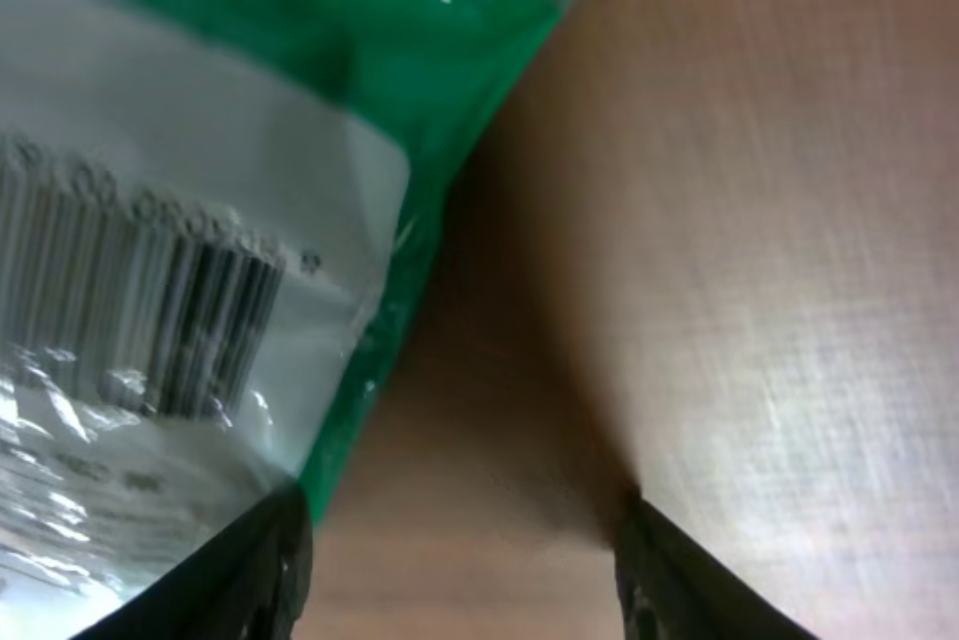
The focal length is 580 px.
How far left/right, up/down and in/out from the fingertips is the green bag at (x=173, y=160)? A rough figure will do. It needs 3cm left, 6cm up and 0cm back.
